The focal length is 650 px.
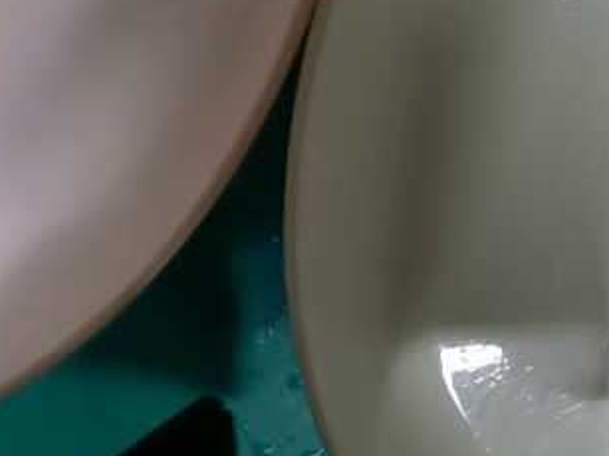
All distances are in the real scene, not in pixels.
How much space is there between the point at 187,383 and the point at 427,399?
0.126ft

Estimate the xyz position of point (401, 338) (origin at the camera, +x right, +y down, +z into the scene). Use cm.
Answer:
(1.5, 1.6, 9.5)

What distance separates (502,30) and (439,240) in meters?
0.030

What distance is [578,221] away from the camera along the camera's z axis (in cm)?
9.0

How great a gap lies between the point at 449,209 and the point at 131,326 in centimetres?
5.2

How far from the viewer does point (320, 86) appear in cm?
7.8

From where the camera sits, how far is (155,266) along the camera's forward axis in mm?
84

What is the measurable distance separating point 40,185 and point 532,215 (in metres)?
0.070

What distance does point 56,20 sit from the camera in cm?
9.0

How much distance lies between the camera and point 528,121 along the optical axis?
86mm

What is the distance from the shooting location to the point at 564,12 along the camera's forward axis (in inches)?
3.16

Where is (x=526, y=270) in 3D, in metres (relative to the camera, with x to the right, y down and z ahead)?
(0.033, 0.007, 0.093)

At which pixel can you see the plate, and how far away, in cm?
(423,423), 10.0 cm

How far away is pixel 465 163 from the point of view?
0.087m

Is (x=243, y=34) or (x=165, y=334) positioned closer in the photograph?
(x=243, y=34)

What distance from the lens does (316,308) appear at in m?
0.085

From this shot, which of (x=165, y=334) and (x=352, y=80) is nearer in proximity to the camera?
(x=352, y=80)

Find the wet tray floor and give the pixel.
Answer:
[88, 423]
